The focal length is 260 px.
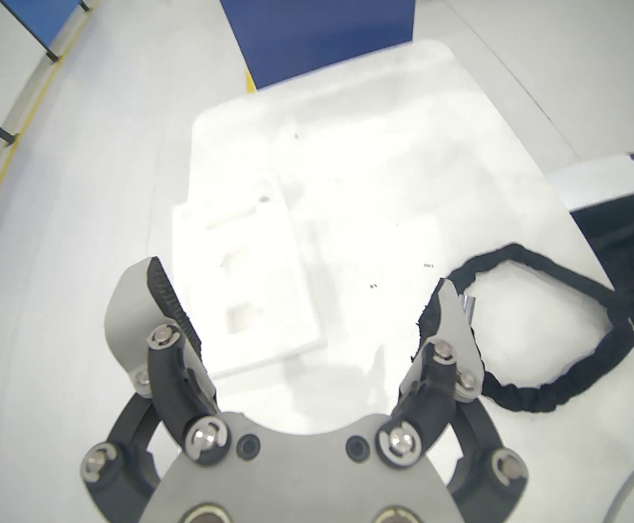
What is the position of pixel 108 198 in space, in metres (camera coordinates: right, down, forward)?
(-1.271, -0.387, 1.471)

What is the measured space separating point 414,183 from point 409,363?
0.906 ft

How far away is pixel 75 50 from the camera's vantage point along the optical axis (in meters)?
2.659

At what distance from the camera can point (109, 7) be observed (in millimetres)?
3014

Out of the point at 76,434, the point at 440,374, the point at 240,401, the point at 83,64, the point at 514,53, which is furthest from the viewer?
the point at 83,64

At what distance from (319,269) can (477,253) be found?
221 millimetres

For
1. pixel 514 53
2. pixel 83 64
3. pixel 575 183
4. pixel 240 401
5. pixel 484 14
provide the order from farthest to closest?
1. pixel 83 64
2. pixel 484 14
3. pixel 514 53
4. pixel 575 183
5. pixel 240 401

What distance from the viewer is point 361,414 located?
30.4cm

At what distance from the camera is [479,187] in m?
0.396

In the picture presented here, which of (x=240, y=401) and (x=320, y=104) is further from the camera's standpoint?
(x=320, y=104)

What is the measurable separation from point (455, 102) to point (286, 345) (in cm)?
51.5

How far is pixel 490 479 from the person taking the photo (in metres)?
0.059

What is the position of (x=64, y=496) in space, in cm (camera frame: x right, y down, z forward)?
(-103.4, 96.8, 85.5)

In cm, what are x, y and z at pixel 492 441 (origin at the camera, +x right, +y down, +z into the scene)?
(4.9, 5.0, 6.9)

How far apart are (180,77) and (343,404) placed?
242.2 centimetres

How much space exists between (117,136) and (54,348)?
56.82 inches

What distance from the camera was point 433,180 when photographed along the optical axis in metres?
0.416

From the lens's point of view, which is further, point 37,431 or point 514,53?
point 514,53

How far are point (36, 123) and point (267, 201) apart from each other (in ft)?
10.991

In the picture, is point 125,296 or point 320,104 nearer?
point 125,296

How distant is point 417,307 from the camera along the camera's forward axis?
0.342 m

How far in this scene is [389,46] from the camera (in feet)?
1.960

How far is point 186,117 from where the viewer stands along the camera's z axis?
63.70 inches
